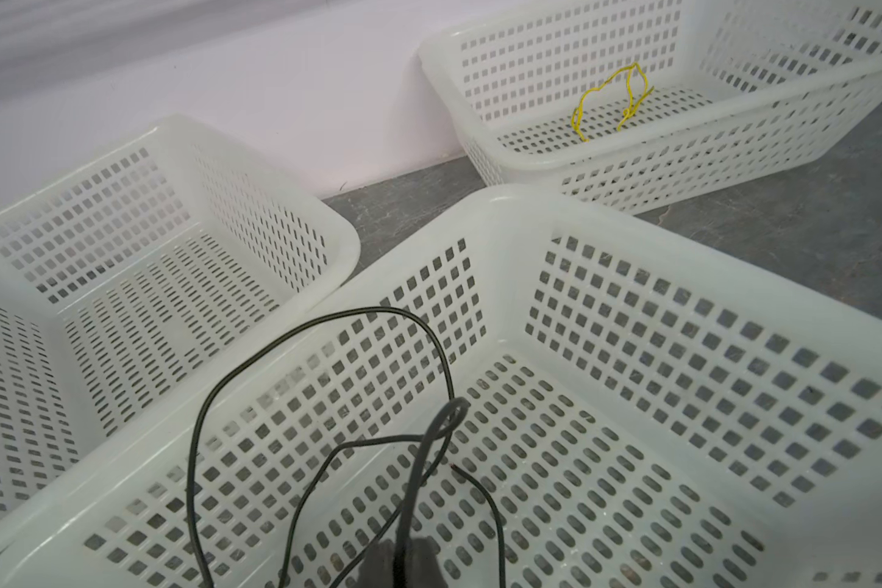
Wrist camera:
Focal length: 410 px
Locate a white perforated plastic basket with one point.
(x=494, y=217)
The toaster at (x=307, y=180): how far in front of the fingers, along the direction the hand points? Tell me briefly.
I can't answer that: there isn't a toaster in the photo.
